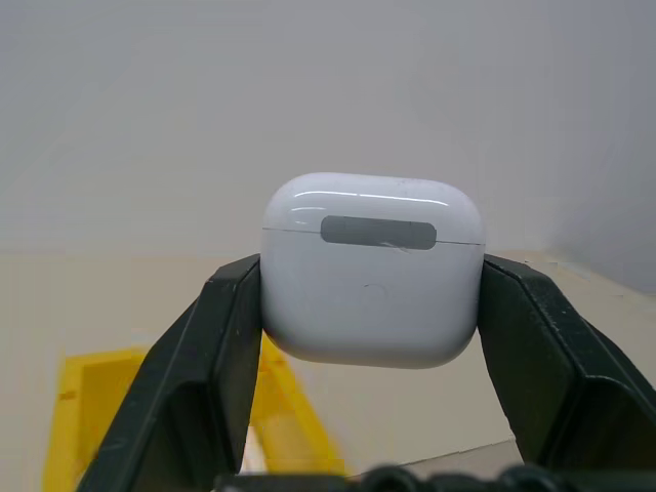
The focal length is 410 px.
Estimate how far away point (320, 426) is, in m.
0.198
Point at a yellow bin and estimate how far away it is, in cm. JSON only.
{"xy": [96, 379], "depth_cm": 20.9}
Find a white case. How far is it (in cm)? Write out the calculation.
Position in the image: (372, 260)
Endpoints: (261, 262), (478, 278)
Size in the image = sqrt((478 - 261)^2 + (278 - 262)^2) = 218 px
Physical size ≈ 4.8 cm
Distance = focal length * physical size / size in the image = 410 * 4.8 / 218 = 9.0 cm
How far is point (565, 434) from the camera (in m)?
0.064
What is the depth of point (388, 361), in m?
0.090
